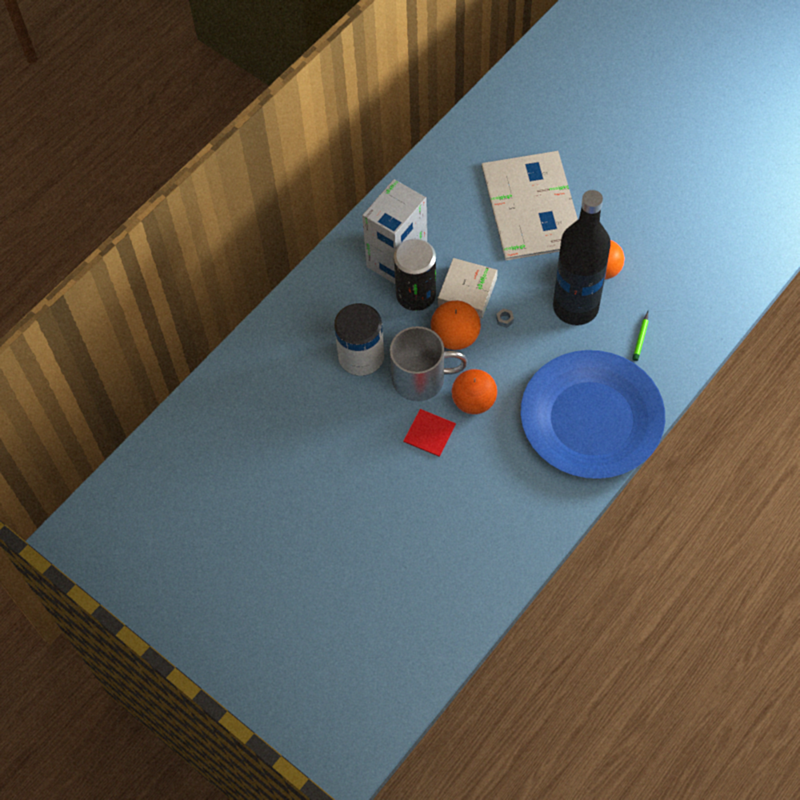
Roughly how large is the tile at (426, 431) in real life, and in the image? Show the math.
Actual size ~ 6.2 cm
Opposite edges: (411, 425), (447, 440)
Size in pixels = sqrt((447 - 411)**2 + (440 - 425)**2) = 39 px
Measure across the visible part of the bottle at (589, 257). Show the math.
Actual size ~ 7.3 cm
Opposite edges: (559, 254), (607, 260)
Size in pixels = sqrt((607 - 559)**2 + (260 - 254)**2) = 48 px
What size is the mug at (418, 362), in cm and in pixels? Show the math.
Actual size ~ 10.6 cm
Opposite edges: (394, 337), (441, 385)
Size in pixels = sqrt((441 - 394)**2 + (385 - 337)**2) = 67 px
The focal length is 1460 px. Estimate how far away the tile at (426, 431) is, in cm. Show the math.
Depth = focal length * actual size / size in pixels = 1460 * 6.2 / 39 = 232.1 cm
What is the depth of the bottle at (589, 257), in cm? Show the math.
Depth = focal length * actual size / size in pixels = 1460 * 7.3 / 48 = 222.0 cm
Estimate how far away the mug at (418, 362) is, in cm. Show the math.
Depth = focal length * actual size / size in pixels = 1460 * 10.6 / 67 = 231.0 cm
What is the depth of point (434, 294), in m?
2.378
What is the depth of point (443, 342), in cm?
231.5
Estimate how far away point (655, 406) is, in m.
2.277
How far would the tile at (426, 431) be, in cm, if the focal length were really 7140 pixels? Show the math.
Depth = focal length * actual size / size in pixels = 7140 * 6.2 / 39 = 1135.1 cm
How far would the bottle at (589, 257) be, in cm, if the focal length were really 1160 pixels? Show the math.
Depth = focal length * actual size / size in pixels = 1160 * 7.3 / 48 = 176.4 cm
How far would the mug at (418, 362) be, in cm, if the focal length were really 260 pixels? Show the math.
Depth = focal length * actual size / size in pixels = 260 * 10.6 / 67 = 41.1 cm
